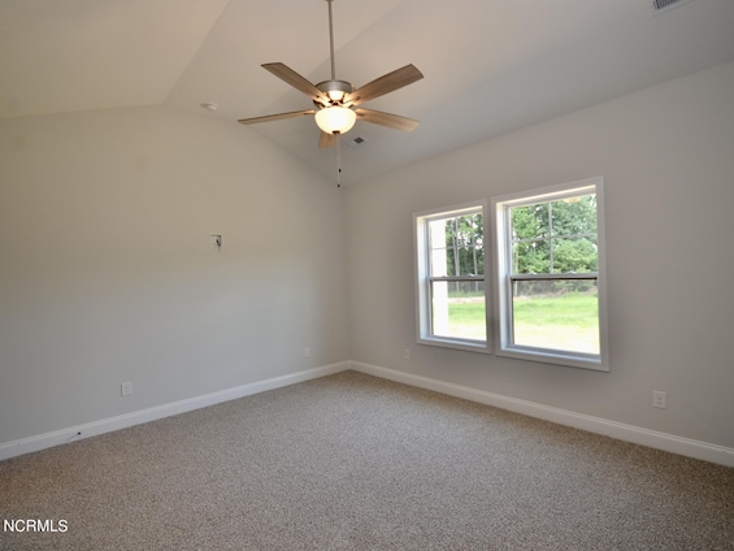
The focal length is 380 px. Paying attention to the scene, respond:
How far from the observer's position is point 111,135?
11.8 feet

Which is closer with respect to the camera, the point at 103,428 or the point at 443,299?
the point at 103,428

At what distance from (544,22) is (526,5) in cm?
18

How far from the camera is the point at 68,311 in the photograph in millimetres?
3375

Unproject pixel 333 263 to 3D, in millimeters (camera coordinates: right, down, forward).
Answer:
(-469, -171, 5341)

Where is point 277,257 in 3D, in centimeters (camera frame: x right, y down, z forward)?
(-112, -22, 480)

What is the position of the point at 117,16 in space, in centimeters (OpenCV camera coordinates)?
(-148, -154, 227)

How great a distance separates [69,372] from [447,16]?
13.7ft

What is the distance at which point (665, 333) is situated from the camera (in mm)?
2737

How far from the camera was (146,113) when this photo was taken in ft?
12.5

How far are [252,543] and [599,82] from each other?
3720 millimetres

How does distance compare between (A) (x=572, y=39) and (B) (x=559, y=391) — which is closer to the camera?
(A) (x=572, y=39)

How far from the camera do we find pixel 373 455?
287 cm

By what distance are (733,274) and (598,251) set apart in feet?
2.67

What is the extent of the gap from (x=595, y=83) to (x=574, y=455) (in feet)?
8.93

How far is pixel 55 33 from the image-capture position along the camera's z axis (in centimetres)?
221

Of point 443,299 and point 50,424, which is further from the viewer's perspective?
point 443,299

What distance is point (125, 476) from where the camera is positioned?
2699mm

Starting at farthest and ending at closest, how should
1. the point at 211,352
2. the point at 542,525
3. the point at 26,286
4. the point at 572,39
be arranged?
1. the point at 211,352
2. the point at 26,286
3. the point at 572,39
4. the point at 542,525

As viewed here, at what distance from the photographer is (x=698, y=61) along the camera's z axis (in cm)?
247

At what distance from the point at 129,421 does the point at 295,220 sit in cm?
282

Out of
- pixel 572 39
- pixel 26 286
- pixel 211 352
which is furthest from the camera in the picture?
pixel 211 352

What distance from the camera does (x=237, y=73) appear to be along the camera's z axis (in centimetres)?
335
